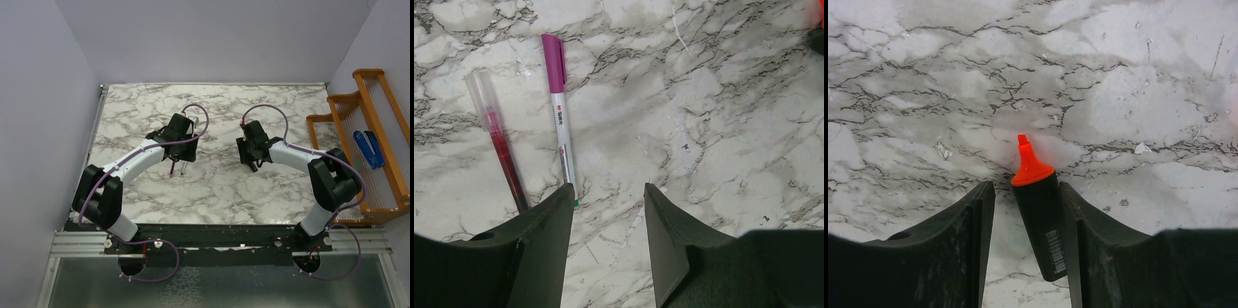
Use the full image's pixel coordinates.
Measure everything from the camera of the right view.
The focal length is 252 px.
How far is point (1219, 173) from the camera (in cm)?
15.8
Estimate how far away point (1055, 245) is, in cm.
15.2
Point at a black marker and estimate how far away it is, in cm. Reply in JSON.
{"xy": [1042, 231], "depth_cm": 14.7}
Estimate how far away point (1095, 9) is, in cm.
13.3
